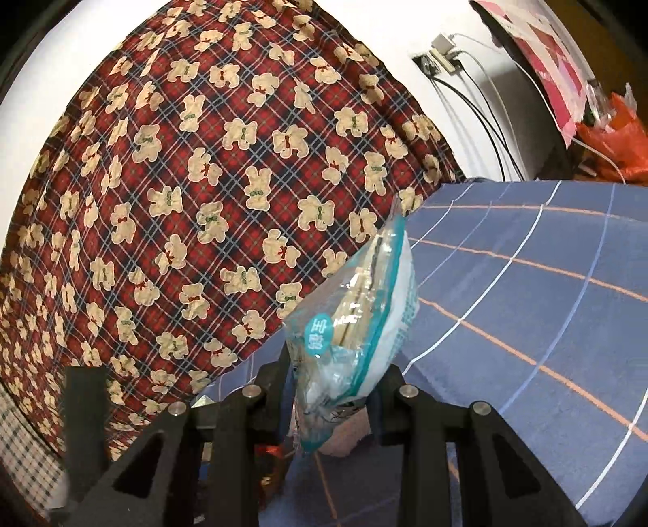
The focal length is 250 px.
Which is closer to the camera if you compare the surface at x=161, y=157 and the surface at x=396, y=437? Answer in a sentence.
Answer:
Of the surface at x=161, y=157 and the surface at x=396, y=437, the shallower in depth is the surface at x=396, y=437.
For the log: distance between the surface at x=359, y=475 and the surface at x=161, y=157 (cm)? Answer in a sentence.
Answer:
A straight line from the surface at x=359, y=475 to the surface at x=161, y=157 would be 53 centimetres long.
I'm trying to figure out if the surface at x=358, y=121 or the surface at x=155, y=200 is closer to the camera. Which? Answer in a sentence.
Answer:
Of the surface at x=358, y=121 and the surface at x=155, y=200, the shallower in depth is the surface at x=155, y=200.
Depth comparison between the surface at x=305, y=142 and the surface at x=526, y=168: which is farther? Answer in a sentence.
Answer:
For the surface at x=305, y=142 versus the surface at x=526, y=168, the deeper object is the surface at x=526, y=168.
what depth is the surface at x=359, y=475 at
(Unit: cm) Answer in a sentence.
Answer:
The image puts the surface at x=359, y=475 at a depth of 14 centimetres.
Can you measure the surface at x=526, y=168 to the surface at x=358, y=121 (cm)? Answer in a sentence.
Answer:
The real-world distance between the surface at x=526, y=168 and the surface at x=358, y=121 is approximately 57 centimetres.
